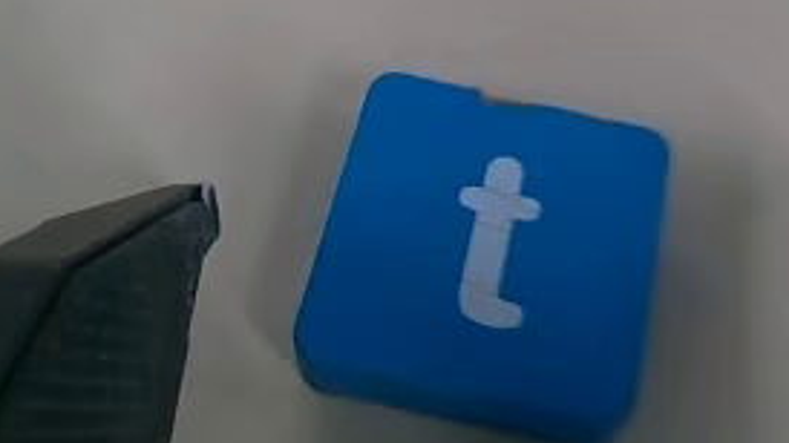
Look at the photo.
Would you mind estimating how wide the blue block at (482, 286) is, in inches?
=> 1.3
